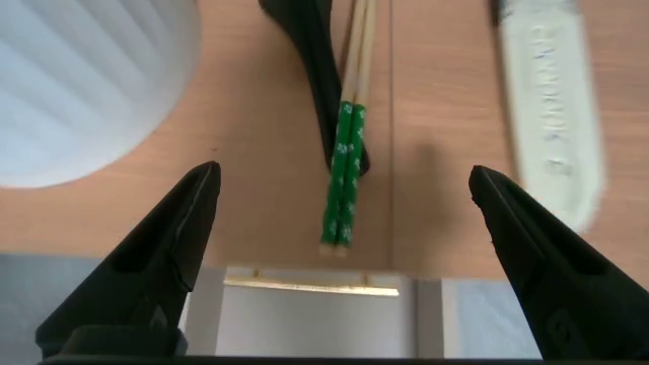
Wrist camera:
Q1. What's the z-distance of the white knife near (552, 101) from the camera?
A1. Its depth is about 18.1 cm.

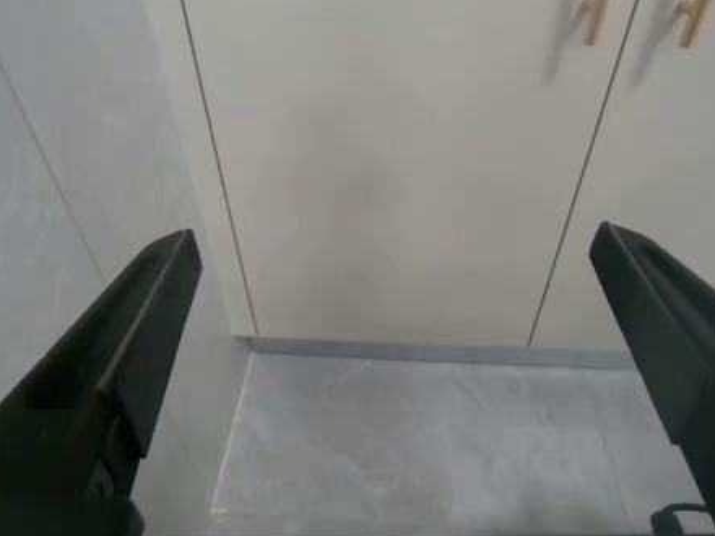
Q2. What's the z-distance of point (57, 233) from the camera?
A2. Its depth is about 31.7 cm.

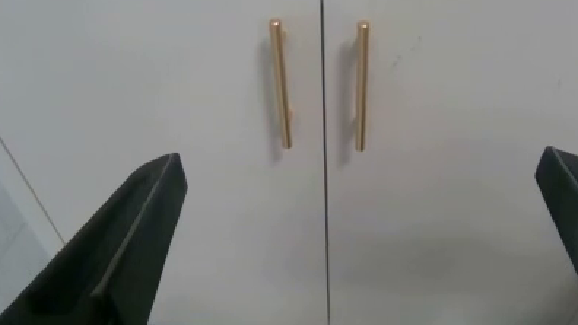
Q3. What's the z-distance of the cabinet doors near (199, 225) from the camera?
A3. Its depth is about 61.1 cm.

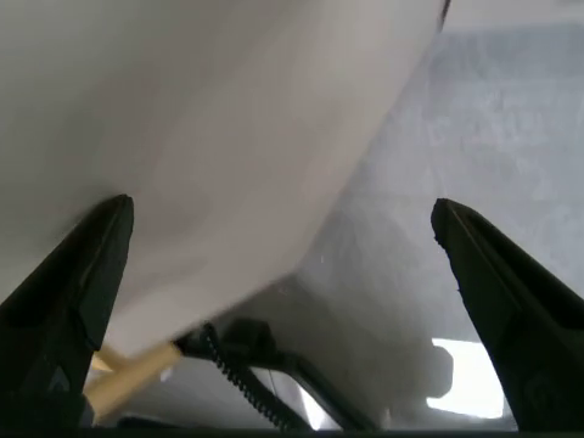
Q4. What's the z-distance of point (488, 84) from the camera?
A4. Its depth is about 62.3 cm.

